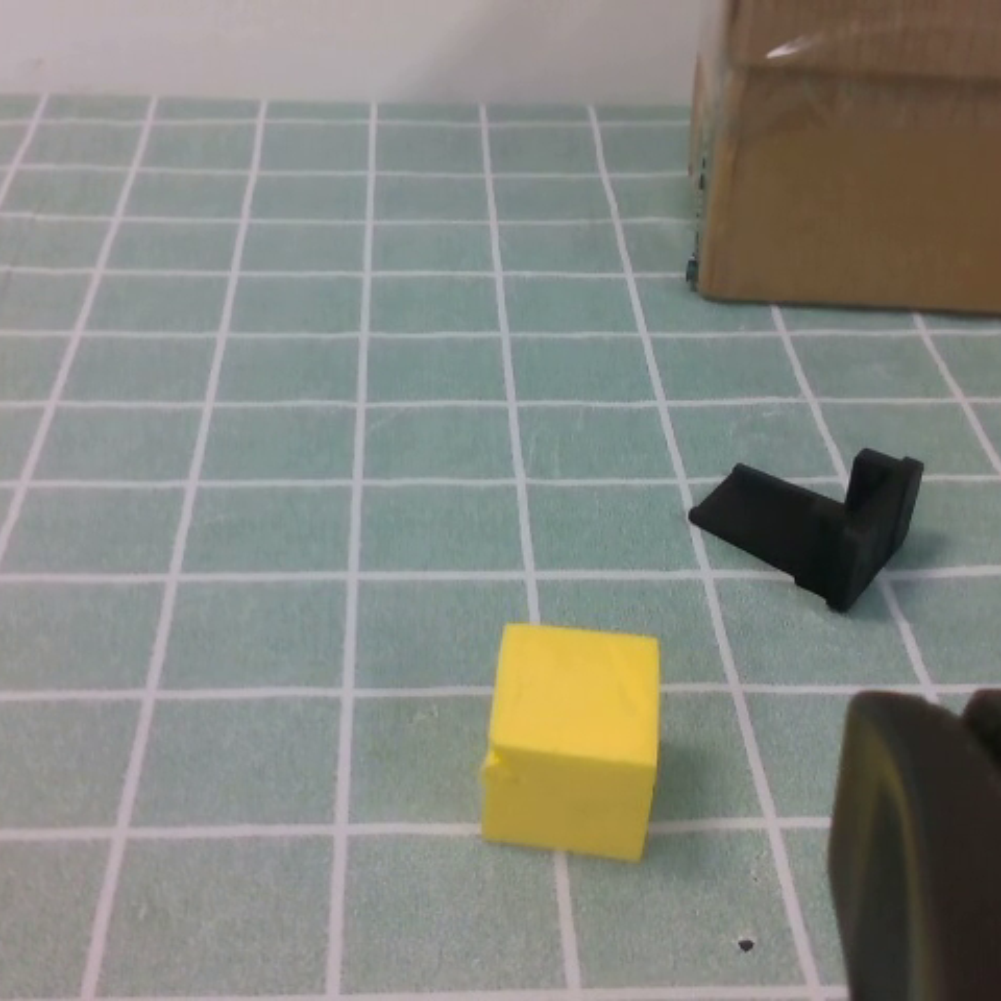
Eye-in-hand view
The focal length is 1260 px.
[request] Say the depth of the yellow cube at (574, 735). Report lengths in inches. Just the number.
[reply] 10.1
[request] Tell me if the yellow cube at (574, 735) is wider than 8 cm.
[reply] No.
